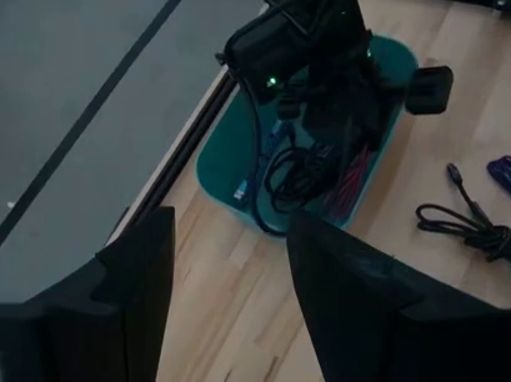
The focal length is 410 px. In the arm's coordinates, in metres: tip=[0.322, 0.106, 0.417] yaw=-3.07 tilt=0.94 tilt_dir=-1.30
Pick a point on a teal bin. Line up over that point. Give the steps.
Teal bin: at (225, 159)
Where the gripper would land: (310, 371)
Offset right in the picture ≈ -0.074 m
Offset up in the picture ≈ 0.254 m
Picture right, in the arm's axes = (cos(yaw), sin(yaw)) = (cos(-3.07), sin(-3.07)) = (-0.997, -0.072)
Picture up, in the arm's axes = (-sin(yaw), cos(yaw)) = (0.072, -0.997)
Move = offset right × picture right + offset up × picture up = -0.074 × (-0.997, -0.072) + 0.254 × (0.072, -0.997) = (0.092, -0.248) m
New position = tip + move = (0.322, 0.106) + (0.092, -0.248) = (0.414, -0.142) m
Length of the move = √(0.092² + (-0.248)²) = 0.265 m
Lined up already (within 0.02 m)? 0.265 ≥ 0.02, so no
